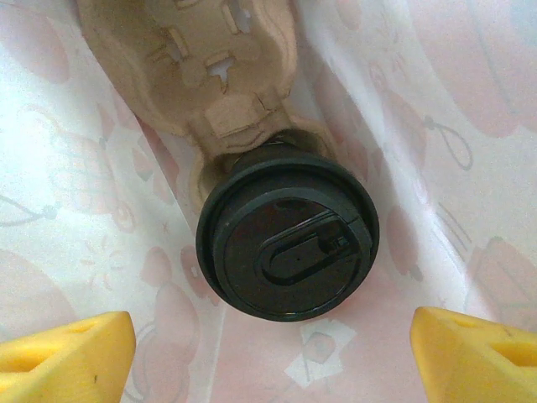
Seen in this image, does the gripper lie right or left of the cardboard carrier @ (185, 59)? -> right
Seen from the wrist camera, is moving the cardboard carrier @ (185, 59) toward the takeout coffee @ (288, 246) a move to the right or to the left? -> right
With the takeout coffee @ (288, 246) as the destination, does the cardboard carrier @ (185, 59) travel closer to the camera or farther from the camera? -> closer
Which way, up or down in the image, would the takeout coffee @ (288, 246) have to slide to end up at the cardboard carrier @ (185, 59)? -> up
